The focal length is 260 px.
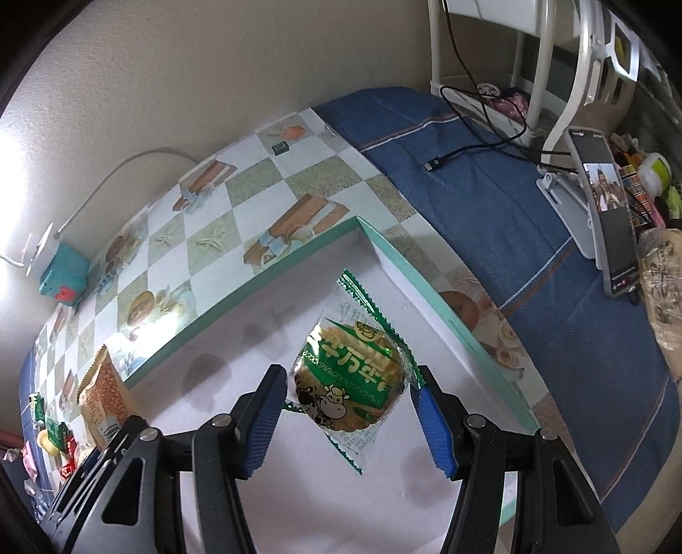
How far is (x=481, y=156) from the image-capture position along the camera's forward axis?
0.789 ft

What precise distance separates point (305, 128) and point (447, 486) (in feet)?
1.326

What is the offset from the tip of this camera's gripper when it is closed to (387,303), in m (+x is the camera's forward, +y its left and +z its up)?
(0.059, -0.029, 0.034)

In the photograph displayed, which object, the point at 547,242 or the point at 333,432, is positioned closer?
the point at 333,432

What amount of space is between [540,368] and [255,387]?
21.2 centimetres

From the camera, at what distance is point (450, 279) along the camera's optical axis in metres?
0.188

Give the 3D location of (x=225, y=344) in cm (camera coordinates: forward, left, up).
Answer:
(19.5, 9.7, -3.6)

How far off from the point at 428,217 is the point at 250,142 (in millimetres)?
265

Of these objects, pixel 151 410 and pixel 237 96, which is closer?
pixel 151 410

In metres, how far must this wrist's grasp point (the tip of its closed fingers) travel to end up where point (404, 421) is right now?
0.061

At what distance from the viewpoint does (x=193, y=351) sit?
192 millimetres

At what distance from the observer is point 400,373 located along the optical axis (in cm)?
10.9

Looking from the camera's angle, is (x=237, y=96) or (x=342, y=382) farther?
(x=237, y=96)

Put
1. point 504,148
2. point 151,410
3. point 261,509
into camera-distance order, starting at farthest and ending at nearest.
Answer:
point 504,148 > point 151,410 > point 261,509

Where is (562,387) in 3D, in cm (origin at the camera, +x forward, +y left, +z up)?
(14.0, -16.4, -6.6)

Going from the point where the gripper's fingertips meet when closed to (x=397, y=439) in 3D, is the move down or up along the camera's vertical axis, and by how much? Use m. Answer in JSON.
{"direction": "down", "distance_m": 0.053}

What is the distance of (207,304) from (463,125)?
37.3 cm

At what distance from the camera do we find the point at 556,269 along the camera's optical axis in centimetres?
17.6

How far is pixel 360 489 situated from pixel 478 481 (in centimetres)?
12.3

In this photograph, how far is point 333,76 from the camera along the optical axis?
0.304 meters

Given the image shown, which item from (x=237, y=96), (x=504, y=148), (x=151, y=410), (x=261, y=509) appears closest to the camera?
(x=261, y=509)

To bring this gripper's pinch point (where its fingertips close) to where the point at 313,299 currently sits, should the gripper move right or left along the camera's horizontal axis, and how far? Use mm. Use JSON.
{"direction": "left", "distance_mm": 26}

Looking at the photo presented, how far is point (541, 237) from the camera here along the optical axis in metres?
0.191

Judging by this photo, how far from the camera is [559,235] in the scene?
0.188 m

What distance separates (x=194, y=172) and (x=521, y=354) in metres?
0.436

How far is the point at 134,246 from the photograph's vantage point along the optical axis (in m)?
0.280

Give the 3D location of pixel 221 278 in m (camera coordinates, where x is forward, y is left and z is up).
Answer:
(0.222, 0.114, 0.020)
